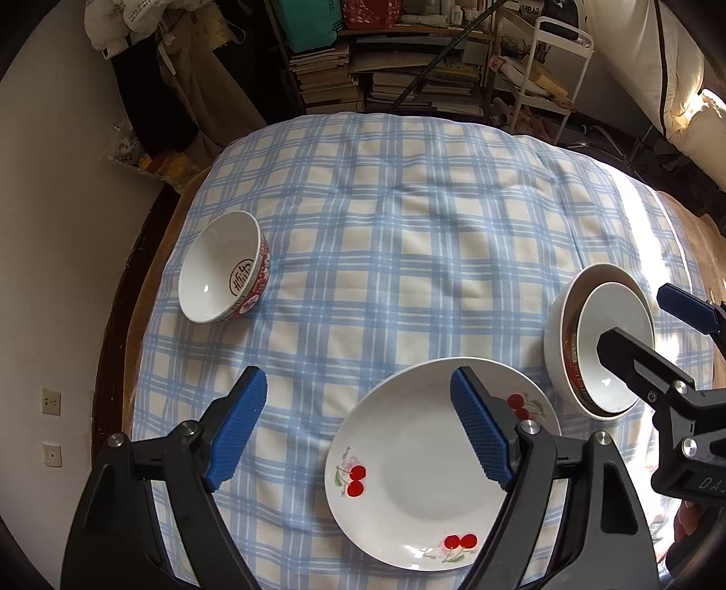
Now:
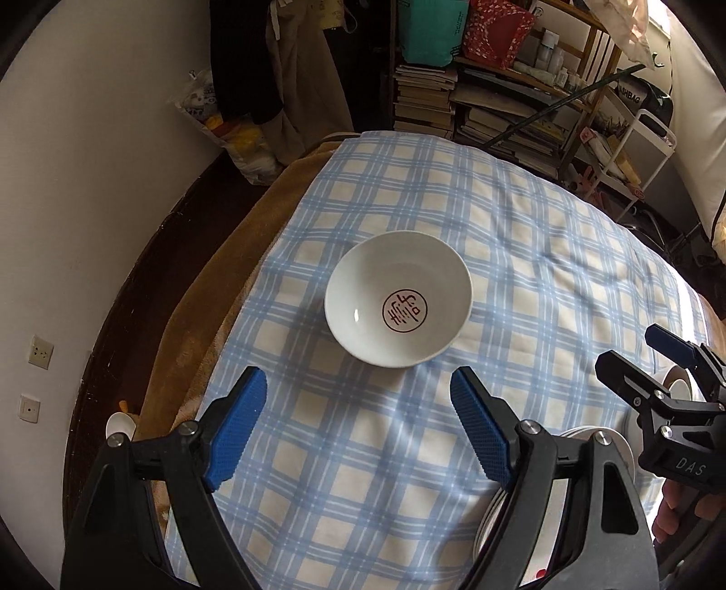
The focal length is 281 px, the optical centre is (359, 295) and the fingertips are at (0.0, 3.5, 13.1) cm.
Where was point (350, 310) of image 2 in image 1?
[199, 288]
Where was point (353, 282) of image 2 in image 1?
[203, 266]
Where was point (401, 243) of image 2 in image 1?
[223, 225]
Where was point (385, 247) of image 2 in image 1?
[215, 232]
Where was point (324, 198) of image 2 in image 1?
[202, 205]
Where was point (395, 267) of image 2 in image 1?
[227, 245]
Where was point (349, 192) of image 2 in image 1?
[218, 194]
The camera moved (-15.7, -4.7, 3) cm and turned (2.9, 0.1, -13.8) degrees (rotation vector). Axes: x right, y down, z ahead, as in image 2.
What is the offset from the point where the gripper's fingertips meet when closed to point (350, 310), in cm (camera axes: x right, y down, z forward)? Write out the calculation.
Same point in image 1: (199, 288)
Lens distortion: too large to triangulate
Depth ≈ 23.3 cm
Right of the camera = (x − centre x) × depth ÷ focal length = (350 − 359) × 23.3 ÷ 281 = -0.7 cm
Down from the camera = (y − centre y) × depth ÷ focal length = (310 − 295) × 23.3 ÷ 281 = 1.2 cm
Offset = (right, down, depth) − fingertips = (-0.7, 1.2, 23.3) − (0.0, 3.5, 13.1) = (-0.7, -2.3, 10.2) cm
If I closed now, would that point be between the fingertips? no
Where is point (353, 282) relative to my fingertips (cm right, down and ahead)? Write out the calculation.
Same point in image 1: (203, 266)
Lens distortion: too large to triangulate
Depth ≈ 24.0 cm
Right of the camera = (x − centre x) × depth ÷ focal length = (353 − 359) × 24.0 ÷ 281 = -0.5 cm
Down from the camera = (y − centre y) × depth ÷ focal length = (282 − 295) × 24.0 ÷ 281 = -1.1 cm
Offset = (right, down, depth) − fingertips = (-0.5, -1.1, 24.0) − (0.0, 3.5, 13.1) = (-0.5, -4.6, 10.9) cm
If I closed now, would that point be between the fingertips? no
